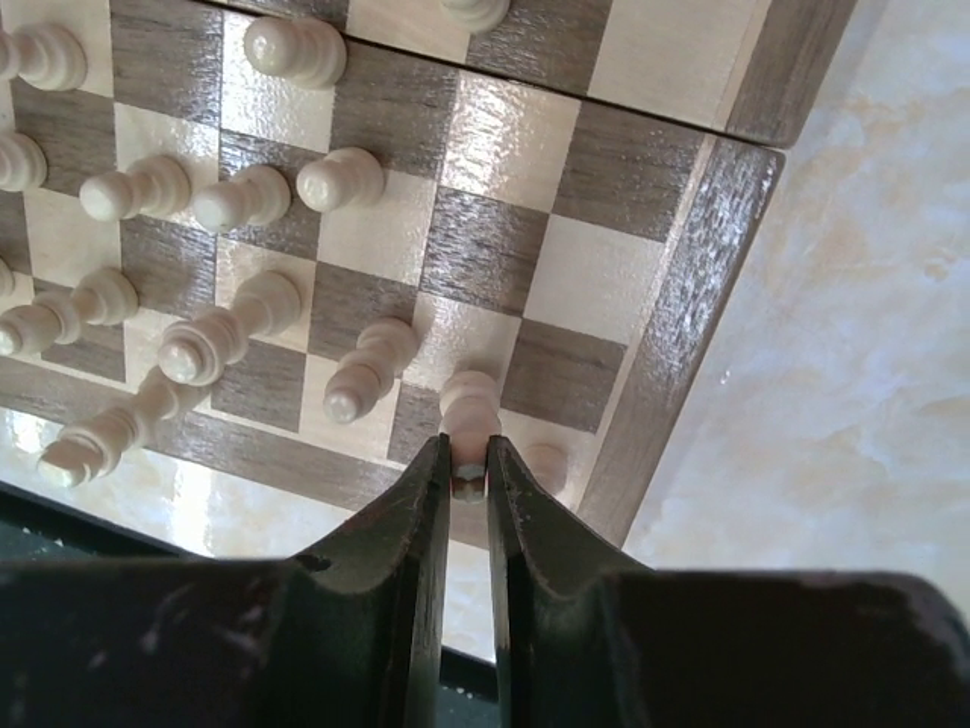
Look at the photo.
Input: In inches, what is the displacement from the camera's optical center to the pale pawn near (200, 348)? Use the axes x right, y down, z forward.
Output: [-2.5, -0.2, 5.3]
